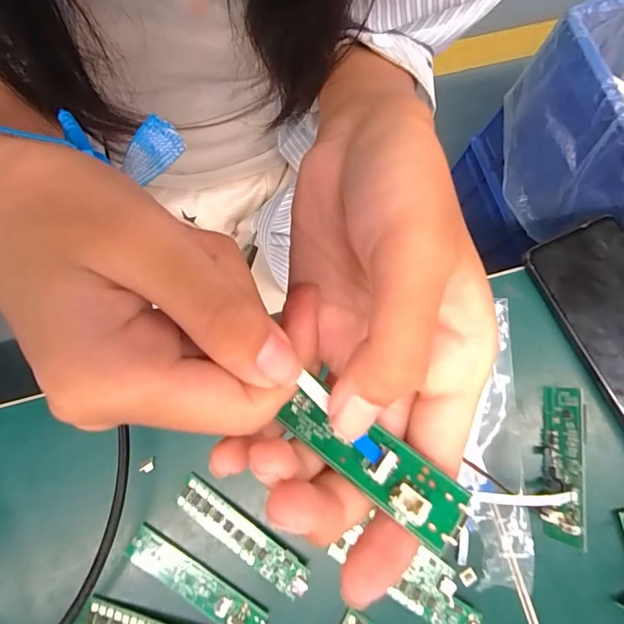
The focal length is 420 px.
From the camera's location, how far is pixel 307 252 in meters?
0.140

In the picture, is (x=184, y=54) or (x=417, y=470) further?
(x=184, y=54)

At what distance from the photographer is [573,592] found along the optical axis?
9.84 inches

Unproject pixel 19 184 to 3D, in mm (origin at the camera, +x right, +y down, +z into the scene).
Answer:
(-76, -33, 105)

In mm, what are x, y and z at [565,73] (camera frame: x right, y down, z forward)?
(317, -300, 505)

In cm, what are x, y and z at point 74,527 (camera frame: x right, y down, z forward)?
(-13.4, 12.0, 24.3)

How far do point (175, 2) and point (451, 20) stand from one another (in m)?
0.158

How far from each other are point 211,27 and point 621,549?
379 millimetres

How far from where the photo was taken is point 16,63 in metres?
0.188

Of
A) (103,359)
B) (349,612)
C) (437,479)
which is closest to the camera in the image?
(103,359)

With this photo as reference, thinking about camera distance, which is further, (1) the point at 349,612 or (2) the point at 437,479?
(1) the point at 349,612

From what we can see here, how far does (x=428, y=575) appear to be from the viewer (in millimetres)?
239

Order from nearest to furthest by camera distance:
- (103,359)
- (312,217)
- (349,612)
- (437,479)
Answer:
(103,359)
(437,479)
(312,217)
(349,612)

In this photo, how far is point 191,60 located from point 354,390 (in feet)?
0.789

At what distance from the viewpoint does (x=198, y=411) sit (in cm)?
10.4

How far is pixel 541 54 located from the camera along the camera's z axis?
20.98 inches

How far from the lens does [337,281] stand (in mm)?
137

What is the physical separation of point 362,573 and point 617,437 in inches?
9.17

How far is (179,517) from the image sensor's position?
247 millimetres

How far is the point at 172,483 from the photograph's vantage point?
9.86 inches

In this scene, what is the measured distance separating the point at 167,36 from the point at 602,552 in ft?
1.262

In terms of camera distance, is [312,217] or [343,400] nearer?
[343,400]

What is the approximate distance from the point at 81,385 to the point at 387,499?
0.270ft
